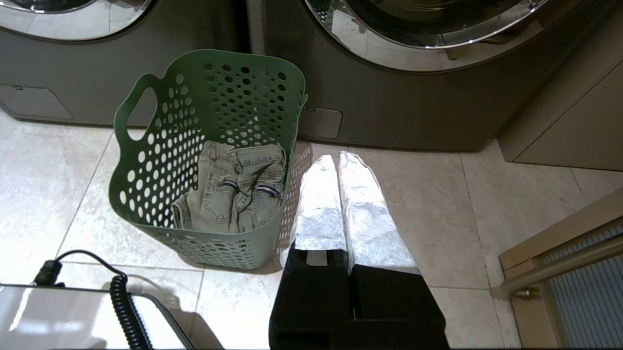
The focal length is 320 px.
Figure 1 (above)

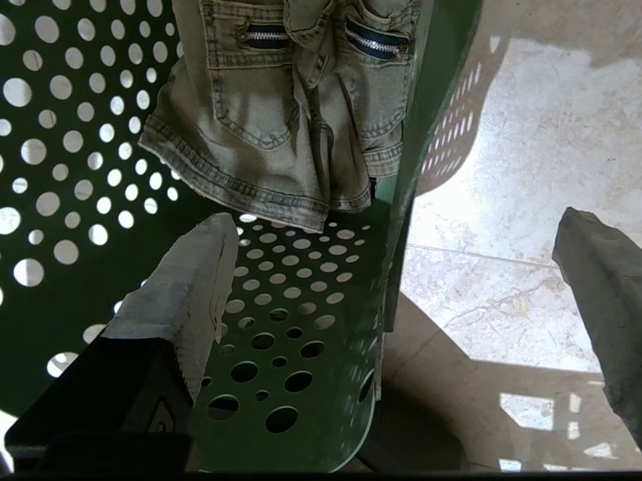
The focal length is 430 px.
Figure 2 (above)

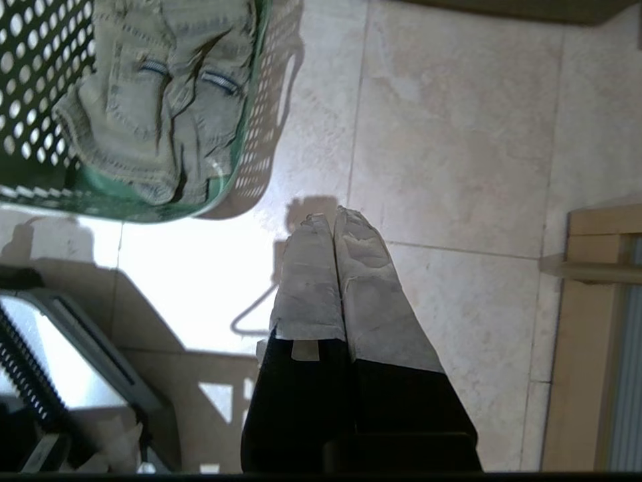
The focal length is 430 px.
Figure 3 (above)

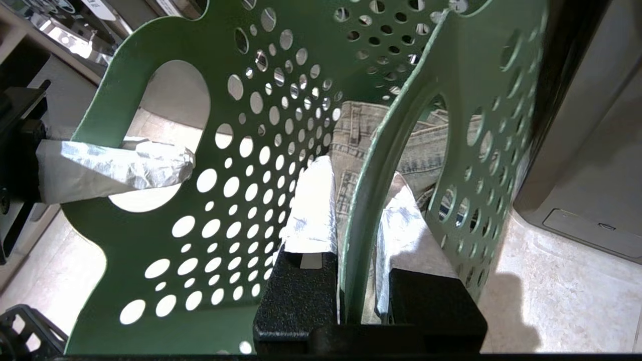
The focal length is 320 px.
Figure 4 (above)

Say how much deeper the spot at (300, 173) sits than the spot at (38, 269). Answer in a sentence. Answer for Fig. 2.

It's 4.4 inches deeper.

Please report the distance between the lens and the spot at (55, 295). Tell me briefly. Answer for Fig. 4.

About 44.6 inches.

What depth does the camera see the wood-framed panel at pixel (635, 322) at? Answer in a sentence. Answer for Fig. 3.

I'd say 24.6 inches.

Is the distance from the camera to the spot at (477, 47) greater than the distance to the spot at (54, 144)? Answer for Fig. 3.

yes

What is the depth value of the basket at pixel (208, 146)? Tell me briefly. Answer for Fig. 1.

Roughly 32.5 inches.

